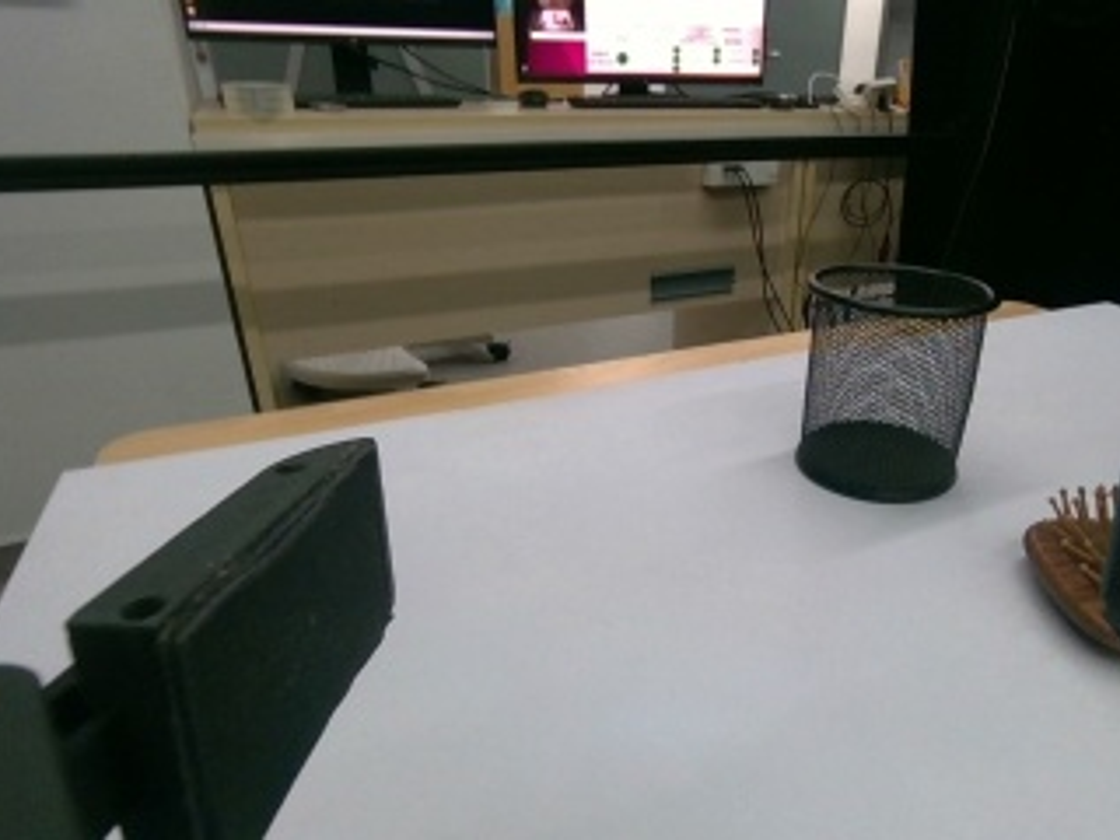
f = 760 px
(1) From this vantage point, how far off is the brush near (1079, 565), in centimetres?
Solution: The depth is 29.4 cm.
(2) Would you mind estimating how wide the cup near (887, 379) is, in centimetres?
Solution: Maybe 7.5 cm.
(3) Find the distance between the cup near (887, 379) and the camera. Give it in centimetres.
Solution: It's about 34.8 cm away.
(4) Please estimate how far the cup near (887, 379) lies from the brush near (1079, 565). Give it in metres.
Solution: They're about 0.110 m apart.
